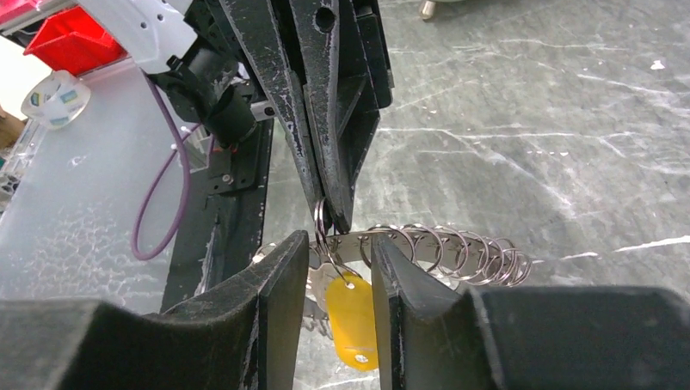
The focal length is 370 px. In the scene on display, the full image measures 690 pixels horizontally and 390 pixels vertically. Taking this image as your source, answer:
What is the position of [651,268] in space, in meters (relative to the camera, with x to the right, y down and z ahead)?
(0.238, 0.057, 0.281)

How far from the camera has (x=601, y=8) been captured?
0.42 metres

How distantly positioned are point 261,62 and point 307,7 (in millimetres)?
27

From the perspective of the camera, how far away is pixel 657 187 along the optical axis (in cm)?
30.6

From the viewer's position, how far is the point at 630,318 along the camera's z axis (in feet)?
0.10

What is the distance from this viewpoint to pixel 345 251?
0.487ft

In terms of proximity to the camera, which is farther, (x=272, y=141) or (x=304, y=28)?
(x=272, y=141)

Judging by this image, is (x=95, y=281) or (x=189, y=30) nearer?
(x=189, y=30)

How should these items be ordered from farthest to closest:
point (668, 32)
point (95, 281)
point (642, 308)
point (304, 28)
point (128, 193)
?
1. point (128, 193)
2. point (95, 281)
3. point (668, 32)
4. point (304, 28)
5. point (642, 308)

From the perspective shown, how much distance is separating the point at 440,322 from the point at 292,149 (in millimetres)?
114

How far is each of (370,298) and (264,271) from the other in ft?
0.19

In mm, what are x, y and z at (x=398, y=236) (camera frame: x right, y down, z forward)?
(22, 17, 150)

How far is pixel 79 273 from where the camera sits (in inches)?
19.52

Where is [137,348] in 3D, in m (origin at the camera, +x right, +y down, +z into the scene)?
(-0.021, 0.016, 0.039)

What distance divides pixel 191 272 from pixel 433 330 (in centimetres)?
43.5

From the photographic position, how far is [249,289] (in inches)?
3.41

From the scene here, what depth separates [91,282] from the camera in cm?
47.9

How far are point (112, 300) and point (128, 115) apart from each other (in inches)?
13.49

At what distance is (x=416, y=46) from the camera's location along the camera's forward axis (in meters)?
0.49

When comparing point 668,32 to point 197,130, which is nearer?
point 668,32

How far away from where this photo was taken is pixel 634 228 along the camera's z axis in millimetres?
298

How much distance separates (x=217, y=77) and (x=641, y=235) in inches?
16.92

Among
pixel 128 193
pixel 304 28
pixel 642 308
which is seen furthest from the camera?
pixel 128 193
